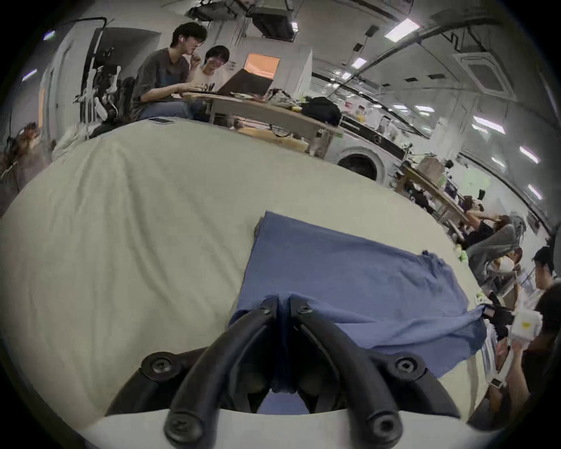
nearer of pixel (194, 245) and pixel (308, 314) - Pixel (308, 314)
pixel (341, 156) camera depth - 1092 millimeters
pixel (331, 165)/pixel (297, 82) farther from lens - Pixel (297, 82)
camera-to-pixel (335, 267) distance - 229 millimeters
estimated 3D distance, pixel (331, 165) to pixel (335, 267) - 702 millimeters
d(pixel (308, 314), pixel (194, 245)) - 177 millimeters
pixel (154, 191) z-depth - 245 millimeters
